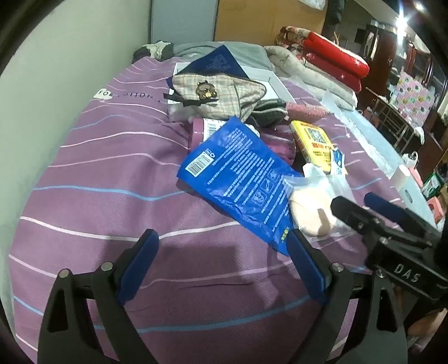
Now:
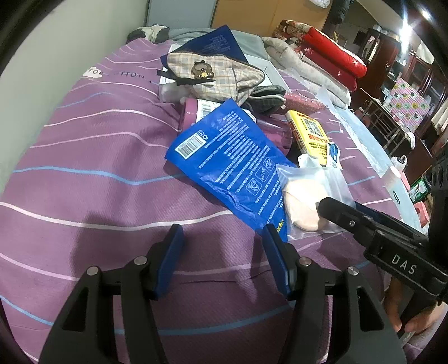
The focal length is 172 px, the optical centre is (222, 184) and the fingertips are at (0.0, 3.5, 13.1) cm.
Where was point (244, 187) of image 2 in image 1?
[250, 199]
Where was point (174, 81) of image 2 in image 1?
[181, 103]
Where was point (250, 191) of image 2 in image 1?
[256, 203]
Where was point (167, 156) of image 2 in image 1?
[179, 174]
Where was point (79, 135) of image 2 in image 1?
[96, 156]
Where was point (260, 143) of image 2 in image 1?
[264, 156]
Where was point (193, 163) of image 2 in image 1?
[202, 180]
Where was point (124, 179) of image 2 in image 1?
[140, 196]
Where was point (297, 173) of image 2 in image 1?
[302, 182]
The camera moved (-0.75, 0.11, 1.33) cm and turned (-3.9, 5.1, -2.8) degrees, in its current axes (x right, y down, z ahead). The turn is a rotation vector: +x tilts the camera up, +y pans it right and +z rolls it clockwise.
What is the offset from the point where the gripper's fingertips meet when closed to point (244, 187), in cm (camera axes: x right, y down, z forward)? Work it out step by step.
Same point in image 1: (250, 199)
Lens distortion: small
Without the rotation = (250, 199) rotated by (3.9, -5.1, 2.8) degrees = (234, 188)
Parallax in x = 234 − 244 = -10 px
Pixels from centre = 234 − 222 = 12 px
Depth = (focal length × move right − pixels from centre × move ahead) ÷ parallax = (172 × (-0.75) − 12 × 1.33) ÷ (-10) = (-129 − 15.96) ÷ (-10) = -144.96 ÷ (-10) = 14.5 cm
Right of the camera = (x − centre x) × depth ÷ focal length = (244 − 222) × 14.5 ÷ 172 = 1.9 cm
Down from the camera = (y − centre y) × depth ÷ focal length = (187 − 184) × 14.5 ÷ 172 = 0.3 cm
Offset = (right, down, depth) − fingertips = (1.9, 0.3, 14.5) − (0.0, 3.5, 13.1) = (1.9, -3.2, 1.4) cm
Between the fingers? no
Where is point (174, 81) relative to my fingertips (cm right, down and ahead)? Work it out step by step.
Same point in image 1: (181, 103)
Lens distortion: too large to triangulate
Estimated depth ≈ 17.6 cm
Right of the camera ≈ -5.8 cm
Down from the camera ≈ -12.4 cm
Offset = (right, down, depth) − fingertips = (-5.8, -12.4, 17.6) − (0.0, 3.5, 13.1) = (-5.8, -15.9, 4.5) cm
Between the fingers? no
